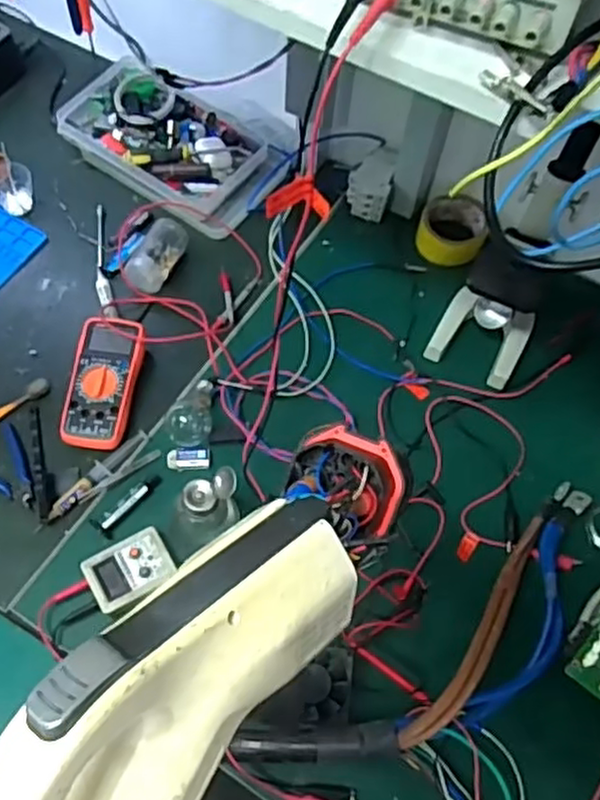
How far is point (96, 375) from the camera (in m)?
0.86
